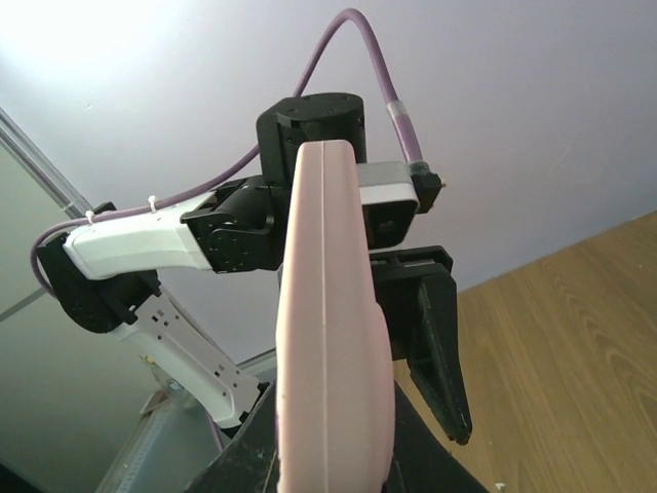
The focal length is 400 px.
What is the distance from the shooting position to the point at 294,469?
5.4 centimetres

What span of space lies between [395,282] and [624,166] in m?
0.64

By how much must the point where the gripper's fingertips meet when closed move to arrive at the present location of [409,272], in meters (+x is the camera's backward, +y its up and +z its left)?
(-0.127, 0.019, -0.043)

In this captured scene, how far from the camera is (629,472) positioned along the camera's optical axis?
14.70 inches

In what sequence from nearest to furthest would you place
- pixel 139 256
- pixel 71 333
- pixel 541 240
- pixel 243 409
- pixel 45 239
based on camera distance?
pixel 139 256
pixel 45 239
pixel 243 409
pixel 541 240
pixel 71 333

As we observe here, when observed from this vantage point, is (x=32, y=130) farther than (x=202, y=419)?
No

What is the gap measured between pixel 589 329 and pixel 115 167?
0.80 meters

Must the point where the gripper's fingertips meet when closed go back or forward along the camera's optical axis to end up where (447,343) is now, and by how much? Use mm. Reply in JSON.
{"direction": "forward", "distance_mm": 97}

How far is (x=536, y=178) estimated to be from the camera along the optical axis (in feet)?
2.20

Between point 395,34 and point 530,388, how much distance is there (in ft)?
1.71

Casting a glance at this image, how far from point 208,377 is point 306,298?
0.49 metres

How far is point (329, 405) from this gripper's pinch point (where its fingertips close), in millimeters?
45

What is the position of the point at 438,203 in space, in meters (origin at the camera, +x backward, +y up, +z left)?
(-0.707, 0.078, -0.191)

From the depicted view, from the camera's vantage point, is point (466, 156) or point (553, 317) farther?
point (466, 156)

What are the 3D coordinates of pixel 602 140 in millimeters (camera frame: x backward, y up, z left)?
(-632, 172, -433)

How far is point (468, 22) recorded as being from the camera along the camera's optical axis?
0.57 m

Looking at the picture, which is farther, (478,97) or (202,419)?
(202,419)

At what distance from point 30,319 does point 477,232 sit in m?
1.05

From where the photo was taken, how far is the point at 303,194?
8.6 cm

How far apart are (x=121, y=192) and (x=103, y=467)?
0.97 meters

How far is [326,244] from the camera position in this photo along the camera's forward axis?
2.90 inches

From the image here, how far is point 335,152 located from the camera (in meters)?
0.10

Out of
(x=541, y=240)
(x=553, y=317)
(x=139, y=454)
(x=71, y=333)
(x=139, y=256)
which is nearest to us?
(x=139, y=256)

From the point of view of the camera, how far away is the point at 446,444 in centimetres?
50.1

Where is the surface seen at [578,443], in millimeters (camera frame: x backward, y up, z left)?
(-417, -205, -261)

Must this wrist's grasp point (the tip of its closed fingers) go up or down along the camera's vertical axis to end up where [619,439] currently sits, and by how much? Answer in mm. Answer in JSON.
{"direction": "down", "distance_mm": 159}

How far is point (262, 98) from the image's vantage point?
25.62 inches
